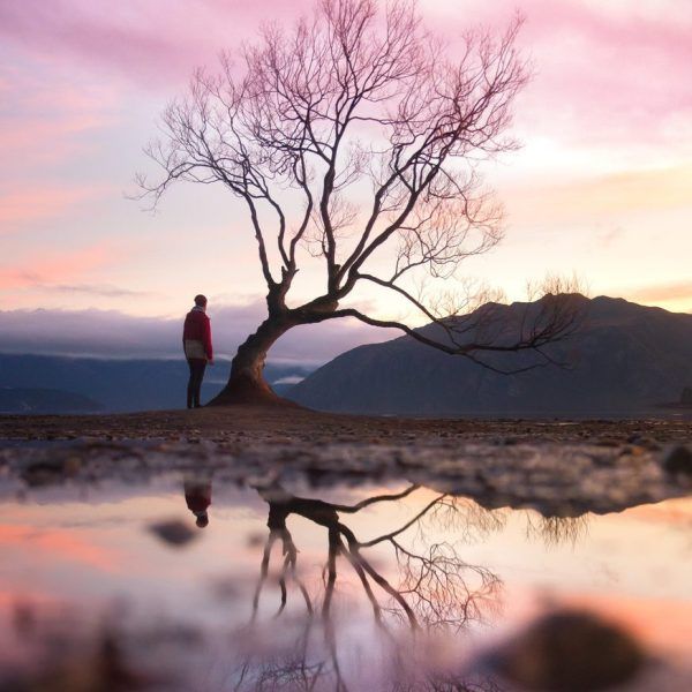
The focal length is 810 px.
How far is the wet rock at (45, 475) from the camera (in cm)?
560.2
